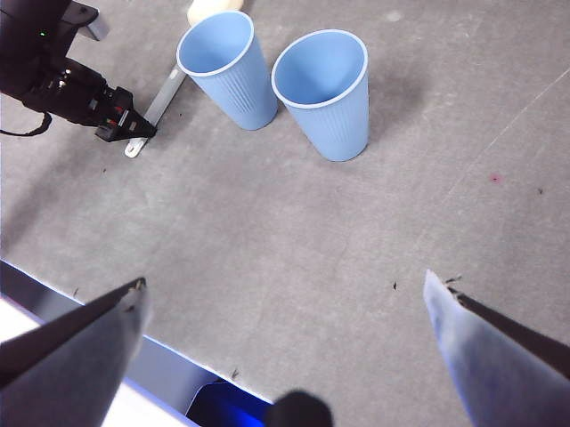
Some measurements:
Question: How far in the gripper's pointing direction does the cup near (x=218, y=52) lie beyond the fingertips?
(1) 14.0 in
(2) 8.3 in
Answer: (1) 14.0 in

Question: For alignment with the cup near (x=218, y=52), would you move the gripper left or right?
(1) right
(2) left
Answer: (2) left

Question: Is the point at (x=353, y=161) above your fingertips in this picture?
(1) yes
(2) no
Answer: (1) yes

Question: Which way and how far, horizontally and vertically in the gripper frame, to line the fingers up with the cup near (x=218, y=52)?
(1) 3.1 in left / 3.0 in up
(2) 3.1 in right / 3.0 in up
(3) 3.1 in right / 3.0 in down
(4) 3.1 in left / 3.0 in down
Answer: (1) 3.1 in left / 3.0 in up

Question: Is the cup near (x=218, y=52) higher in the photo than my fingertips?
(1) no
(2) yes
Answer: (2) yes

